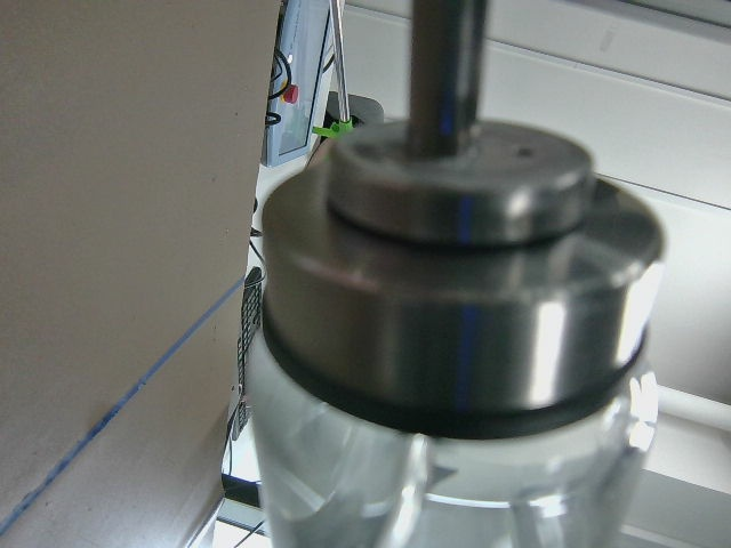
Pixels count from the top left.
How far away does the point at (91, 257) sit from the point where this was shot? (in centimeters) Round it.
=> About 34 centimeters
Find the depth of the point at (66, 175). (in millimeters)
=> About 297 millimeters
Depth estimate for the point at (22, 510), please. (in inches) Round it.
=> About 14 inches
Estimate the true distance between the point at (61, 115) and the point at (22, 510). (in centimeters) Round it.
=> About 26 centimeters
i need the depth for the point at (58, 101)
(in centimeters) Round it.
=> About 27 centimeters
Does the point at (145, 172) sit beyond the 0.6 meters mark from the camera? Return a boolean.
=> False
